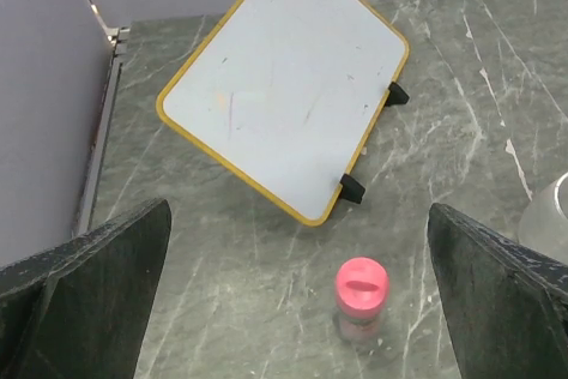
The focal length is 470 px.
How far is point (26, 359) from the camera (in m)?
0.07
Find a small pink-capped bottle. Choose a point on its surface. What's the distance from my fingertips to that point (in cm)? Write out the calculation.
Where the fingertips would meet: pixel (305, 213), depth: about 14.9 cm
Small pink-capped bottle: pixel (363, 277), depth: about 35.6 cm
Ahead = object depth - fingertip depth = 35.6 - 14.9 = 20.7 cm
Right of the fingertips: about 4.5 cm
Down from the fingertips: about 7.5 cm
Distance = sqrt(ahead^2 + right^2 + down^2) = sqrt(20.7^2 + 4.5^2 + 7.5^2) = 22.5 cm
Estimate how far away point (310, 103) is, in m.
0.53
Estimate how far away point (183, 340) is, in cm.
46.6
